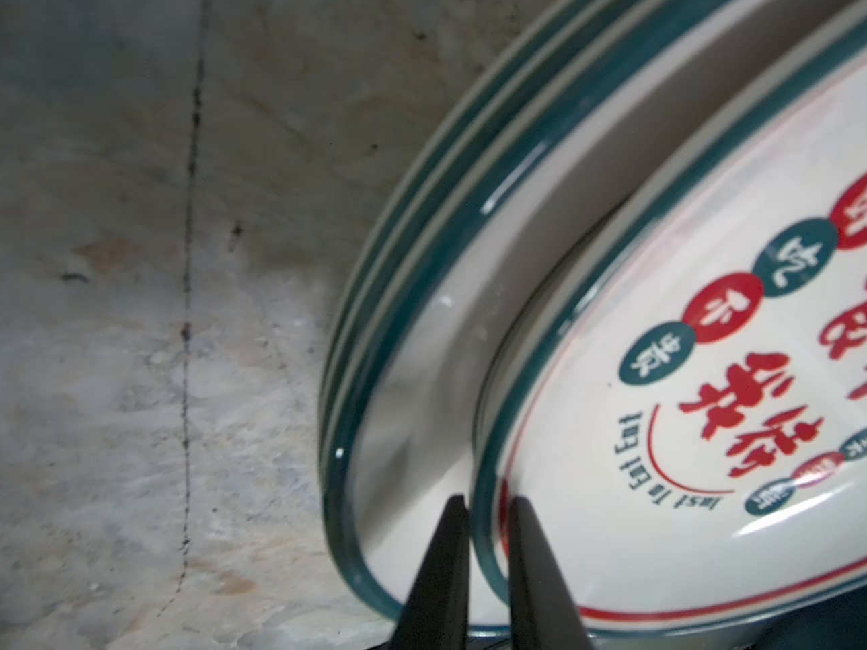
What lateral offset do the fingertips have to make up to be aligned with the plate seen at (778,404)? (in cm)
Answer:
Looks like 8.1 cm to the right.
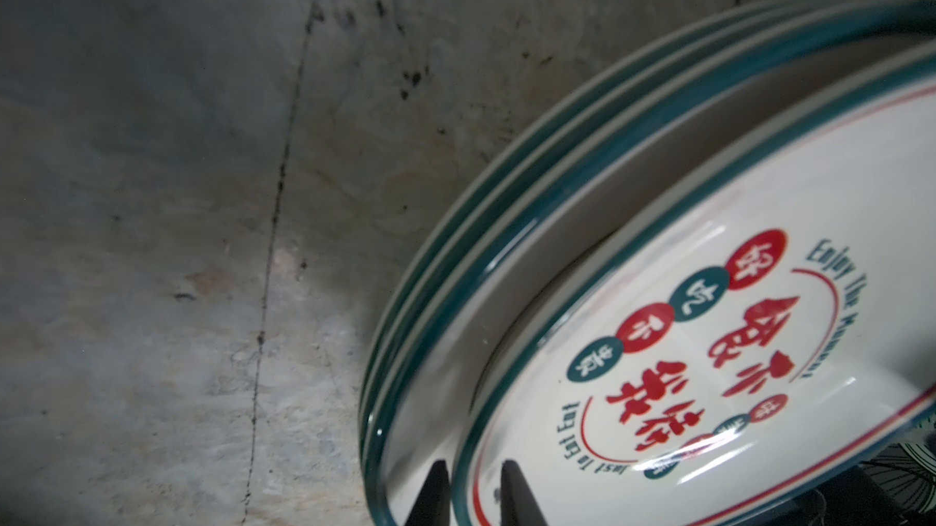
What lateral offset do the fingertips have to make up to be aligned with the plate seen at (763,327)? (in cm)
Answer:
Looks like 9.4 cm to the right.
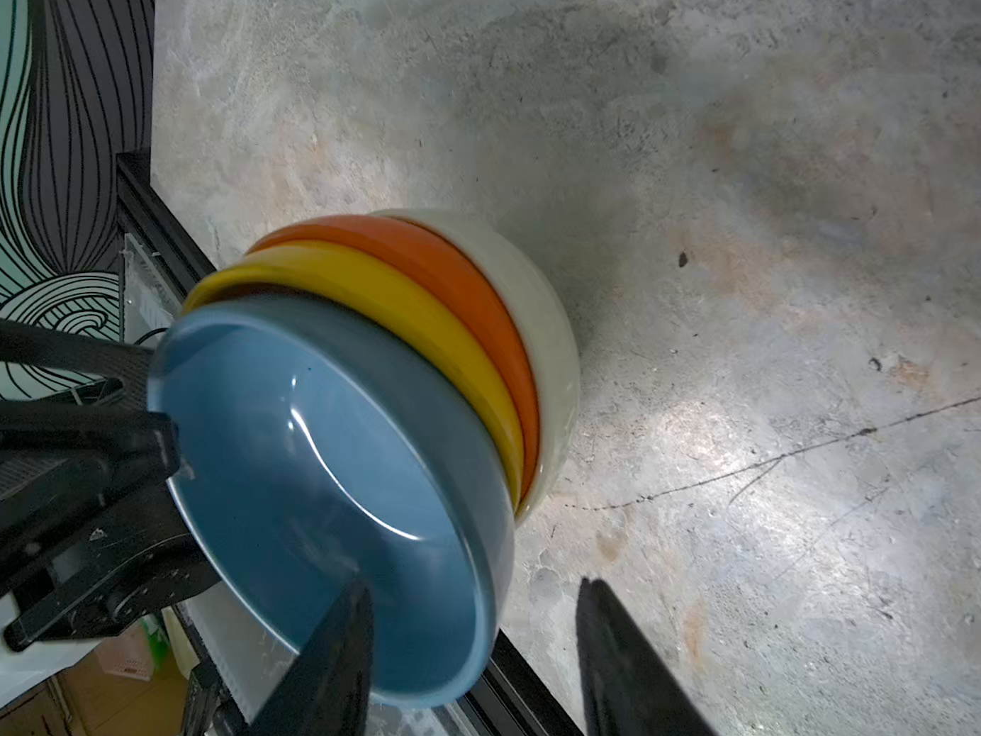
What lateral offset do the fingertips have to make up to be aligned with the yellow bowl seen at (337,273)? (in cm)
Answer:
Looks like 3.0 cm to the left.
